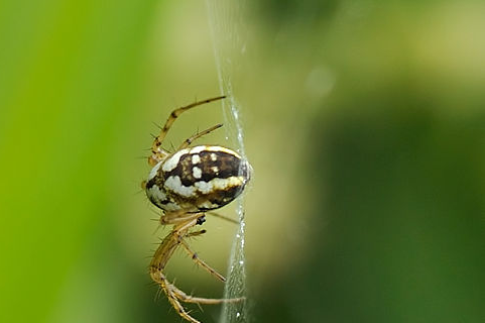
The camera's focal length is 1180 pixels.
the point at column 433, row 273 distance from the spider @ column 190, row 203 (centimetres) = 2.3
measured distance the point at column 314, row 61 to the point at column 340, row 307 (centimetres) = 1.8
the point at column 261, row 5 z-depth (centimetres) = 7.9
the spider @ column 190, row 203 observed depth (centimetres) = 6.3
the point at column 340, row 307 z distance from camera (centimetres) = 8.1
